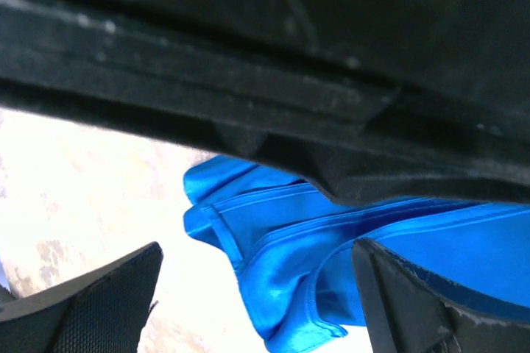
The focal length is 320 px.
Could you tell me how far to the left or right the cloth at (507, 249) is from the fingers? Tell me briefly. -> Should be 11.7 centimetres right.
